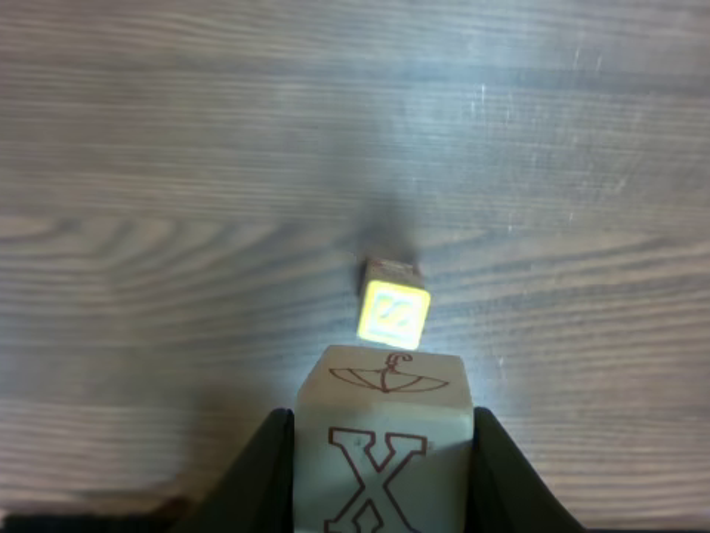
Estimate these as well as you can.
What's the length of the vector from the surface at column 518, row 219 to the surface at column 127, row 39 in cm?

23.9

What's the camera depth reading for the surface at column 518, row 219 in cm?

27.9

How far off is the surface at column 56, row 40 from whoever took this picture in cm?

26.2

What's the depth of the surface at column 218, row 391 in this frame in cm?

30.7

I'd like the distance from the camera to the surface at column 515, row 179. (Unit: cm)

27.4

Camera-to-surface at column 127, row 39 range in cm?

26.1

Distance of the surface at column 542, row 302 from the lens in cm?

29.0

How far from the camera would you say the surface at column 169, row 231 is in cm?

28.4

